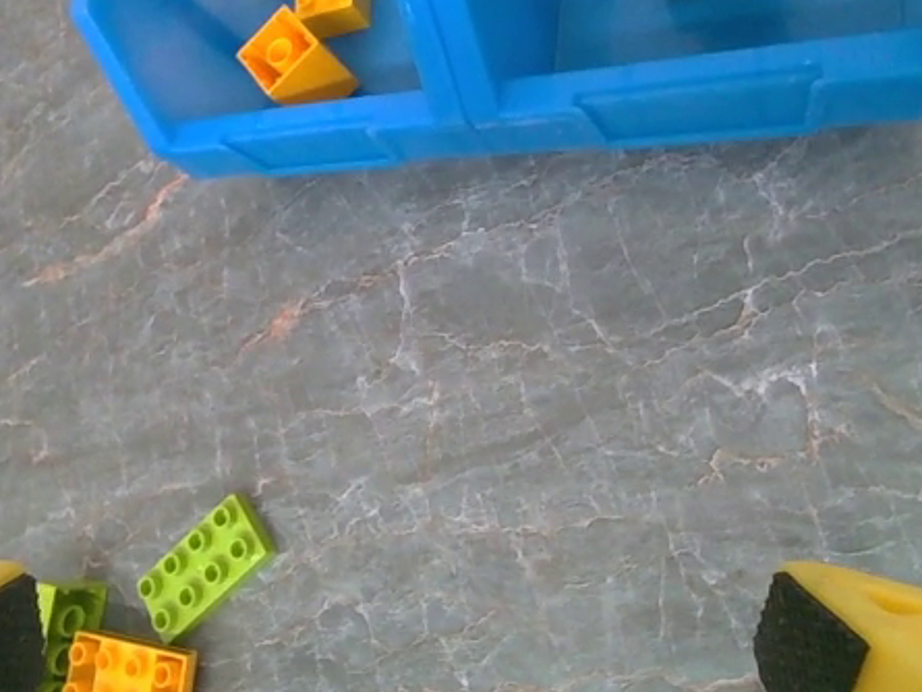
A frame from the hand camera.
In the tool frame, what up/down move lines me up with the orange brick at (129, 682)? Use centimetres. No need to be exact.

It's 22 centimetres down.

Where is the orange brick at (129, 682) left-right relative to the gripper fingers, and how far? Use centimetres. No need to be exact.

My estimate is 11 centimetres to the left.

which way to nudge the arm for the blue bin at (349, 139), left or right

The answer is left.

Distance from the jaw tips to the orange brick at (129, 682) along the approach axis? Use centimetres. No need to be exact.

Around 16 centimetres to go.

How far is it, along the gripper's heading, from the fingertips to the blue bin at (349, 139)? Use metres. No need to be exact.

About 0.25 metres along the axis.

